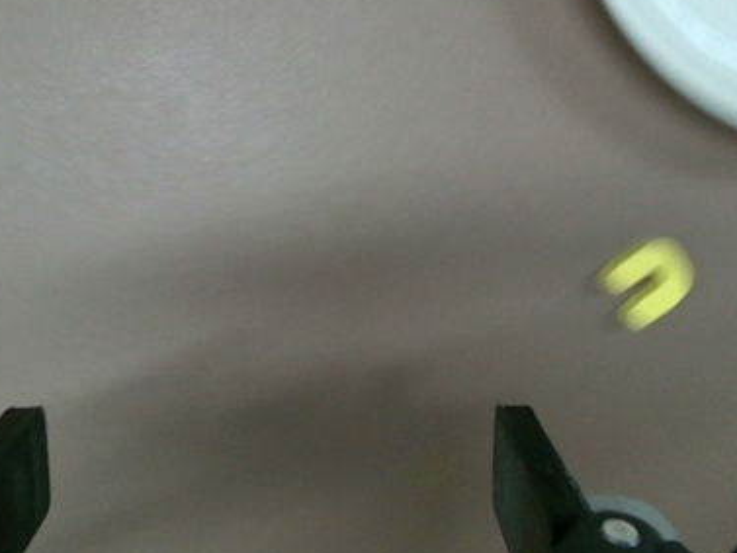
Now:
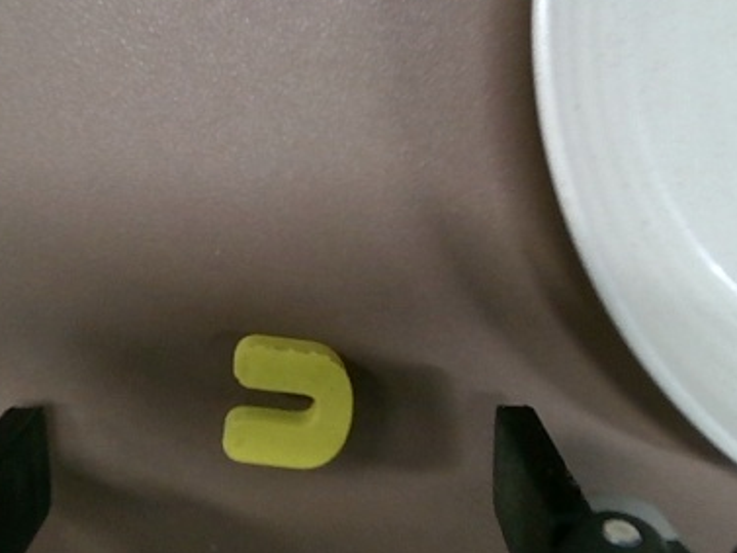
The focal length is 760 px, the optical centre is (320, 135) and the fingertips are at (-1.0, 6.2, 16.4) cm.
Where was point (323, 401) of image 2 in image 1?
[666, 269]
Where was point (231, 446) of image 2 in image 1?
[639, 321]
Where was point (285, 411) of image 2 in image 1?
[650, 286]
